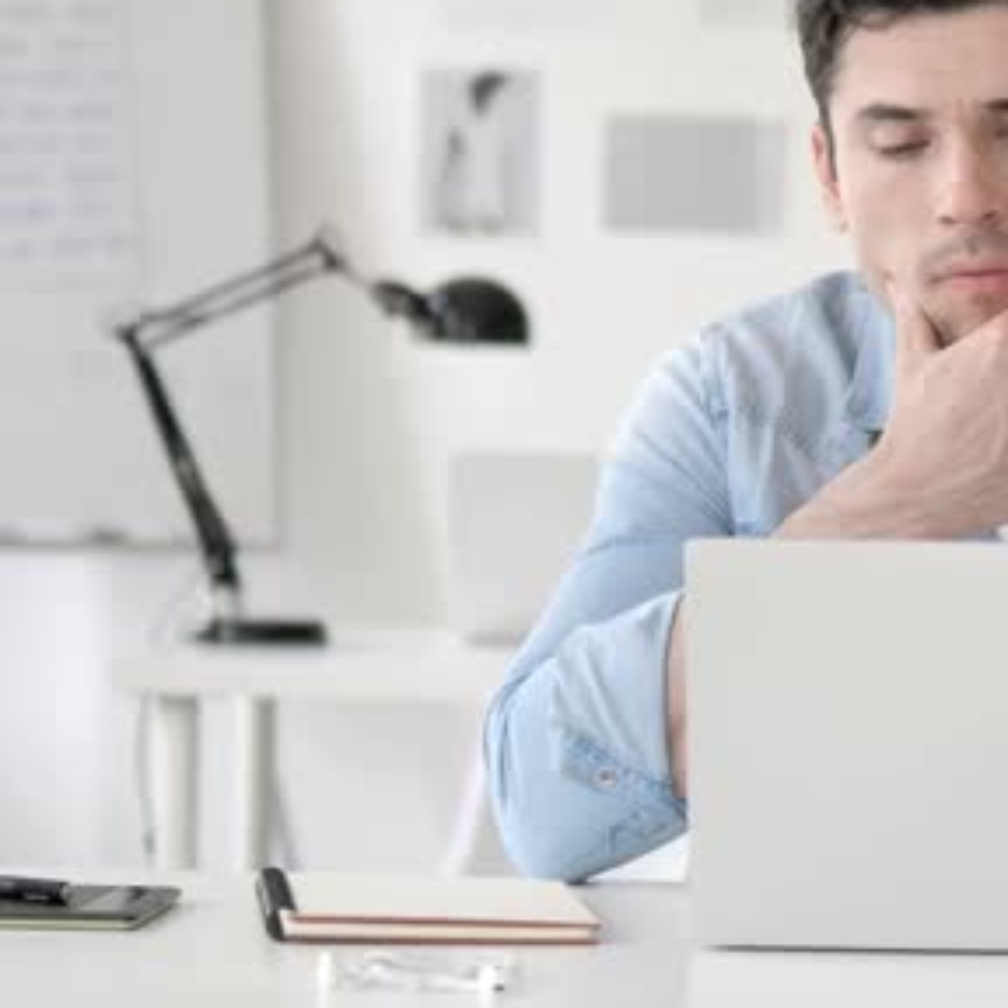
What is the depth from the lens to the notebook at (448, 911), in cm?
252.4
